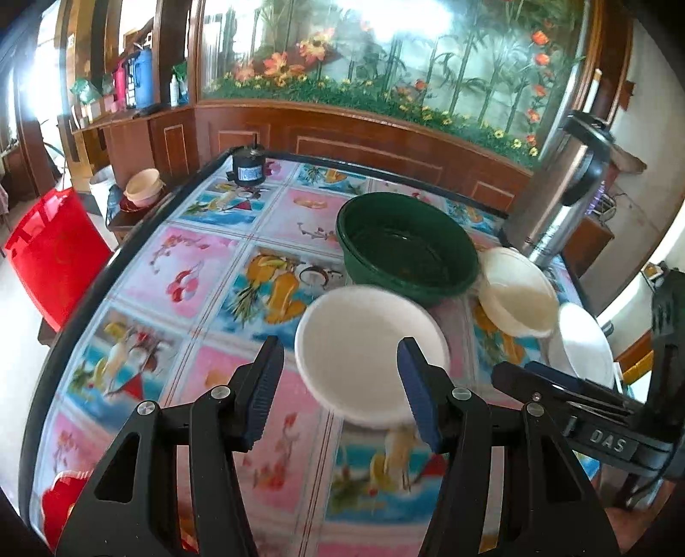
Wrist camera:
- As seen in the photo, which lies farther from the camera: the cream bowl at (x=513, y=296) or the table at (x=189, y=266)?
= cream bowl
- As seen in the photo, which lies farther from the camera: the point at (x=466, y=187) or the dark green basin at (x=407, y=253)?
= point at (x=466, y=187)
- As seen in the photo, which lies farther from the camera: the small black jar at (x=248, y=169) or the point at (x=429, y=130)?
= point at (x=429, y=130)
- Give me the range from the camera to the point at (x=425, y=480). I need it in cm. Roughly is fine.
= 17
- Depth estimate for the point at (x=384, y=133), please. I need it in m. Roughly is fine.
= 0.99
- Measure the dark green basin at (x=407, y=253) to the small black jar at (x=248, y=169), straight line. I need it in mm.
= 285
